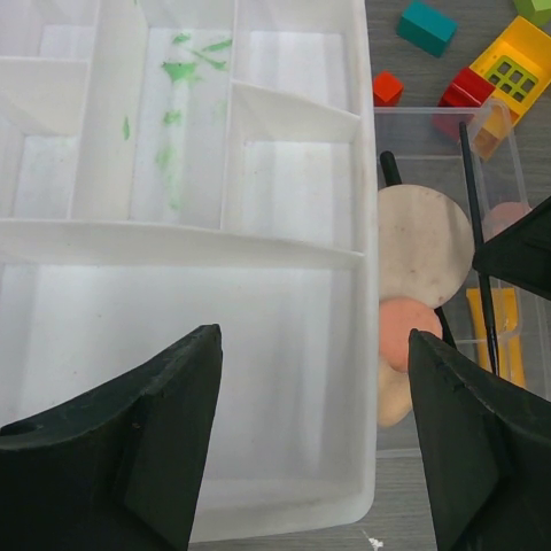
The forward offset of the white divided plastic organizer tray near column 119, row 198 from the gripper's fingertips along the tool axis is 8 cm.
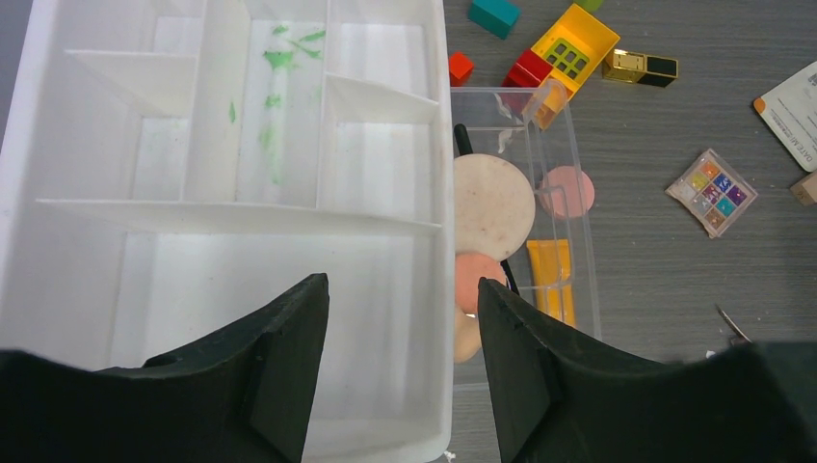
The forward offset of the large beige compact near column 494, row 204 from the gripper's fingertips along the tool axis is 14 cm.
